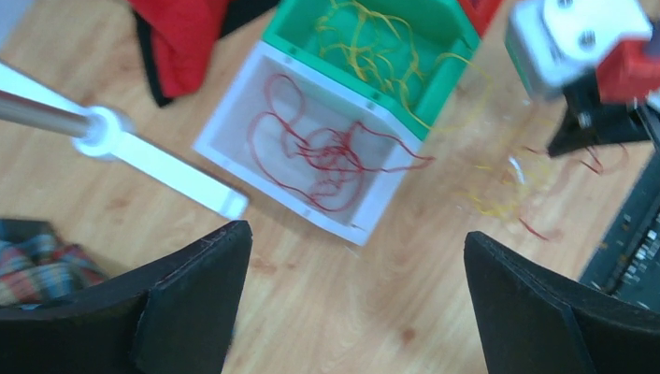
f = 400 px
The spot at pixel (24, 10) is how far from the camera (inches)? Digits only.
20.1
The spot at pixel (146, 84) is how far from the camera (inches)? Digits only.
18.9
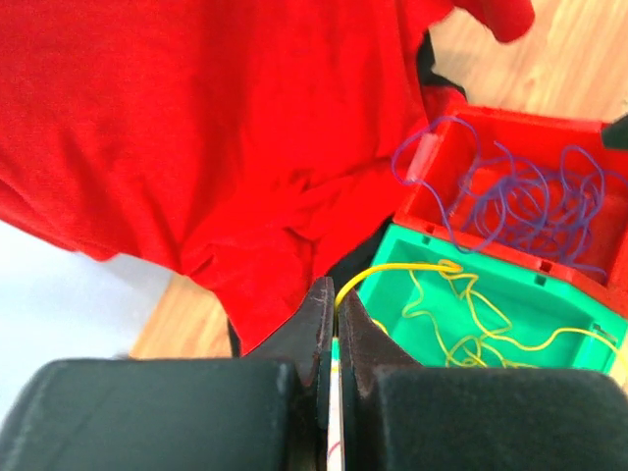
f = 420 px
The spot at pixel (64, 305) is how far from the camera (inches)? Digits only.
19.8
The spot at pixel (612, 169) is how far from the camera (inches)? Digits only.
12.5
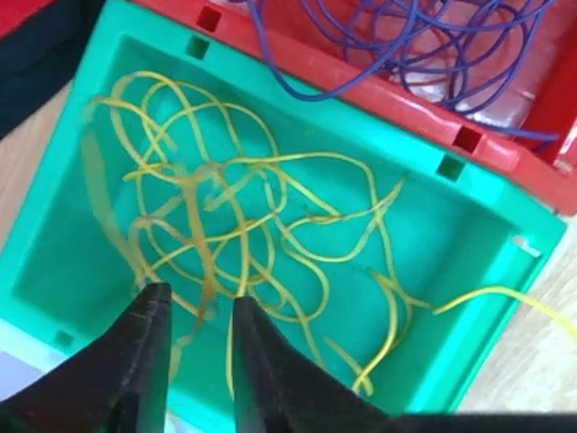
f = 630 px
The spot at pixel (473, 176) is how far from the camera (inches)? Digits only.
7.9
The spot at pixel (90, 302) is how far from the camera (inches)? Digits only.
9.3
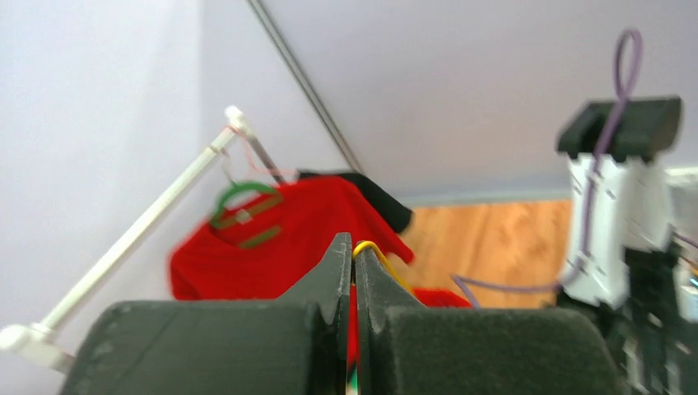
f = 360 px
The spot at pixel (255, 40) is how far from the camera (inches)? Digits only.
37.3
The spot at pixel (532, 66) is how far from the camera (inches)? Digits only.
30.4
